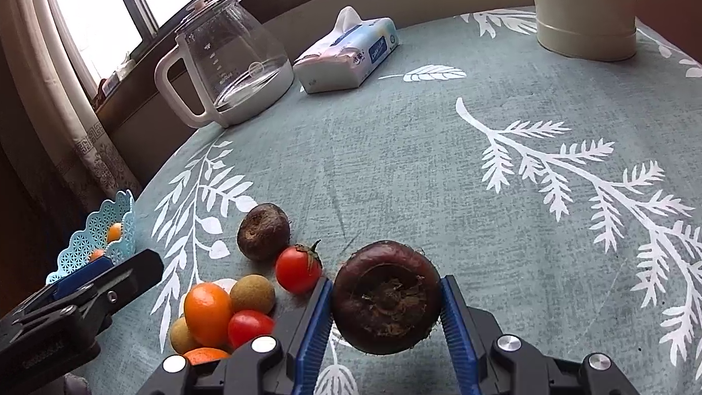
(1) Is the cherry tomato near (x=298, y=269) or the dark round fruit near (x=387, y=297) the larger object in real life?
Solution: dark round fruit
(2) compared to the cherry tomato near (x=298, y=269), is the dark round fruit near (x=387, y=297) closer to or farther from the camera?
Solution: closer
